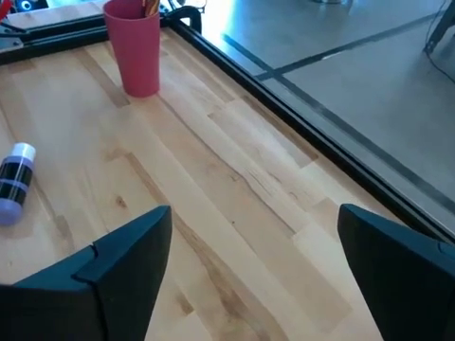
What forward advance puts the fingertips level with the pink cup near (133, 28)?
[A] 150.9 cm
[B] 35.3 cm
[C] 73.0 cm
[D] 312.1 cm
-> [B] 35.3 cm
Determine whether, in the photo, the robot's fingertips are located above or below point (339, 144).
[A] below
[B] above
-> [A] below
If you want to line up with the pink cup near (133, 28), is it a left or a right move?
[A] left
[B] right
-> [A] left
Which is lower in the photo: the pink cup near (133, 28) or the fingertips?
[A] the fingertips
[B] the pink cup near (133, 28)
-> [A] the fingertips
